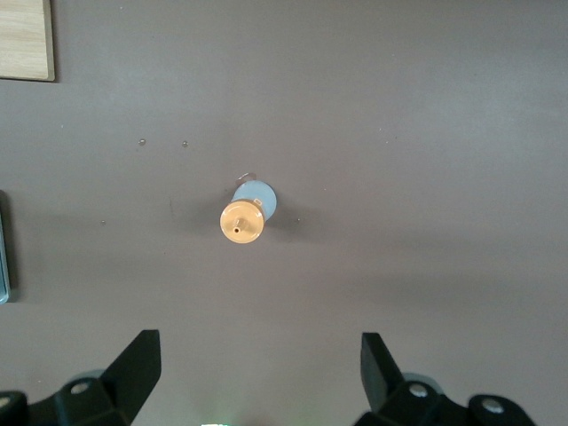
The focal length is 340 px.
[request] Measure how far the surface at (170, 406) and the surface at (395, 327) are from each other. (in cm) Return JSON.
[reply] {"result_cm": 45.1}
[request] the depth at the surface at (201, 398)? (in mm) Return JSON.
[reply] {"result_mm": 649}
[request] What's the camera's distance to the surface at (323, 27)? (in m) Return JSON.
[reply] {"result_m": 0.516}
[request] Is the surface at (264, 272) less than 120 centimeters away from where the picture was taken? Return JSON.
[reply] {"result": true}
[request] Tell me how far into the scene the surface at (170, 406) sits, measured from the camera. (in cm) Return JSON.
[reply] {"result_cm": 65.4}
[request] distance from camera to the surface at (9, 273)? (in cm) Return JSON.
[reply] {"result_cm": 60.2}
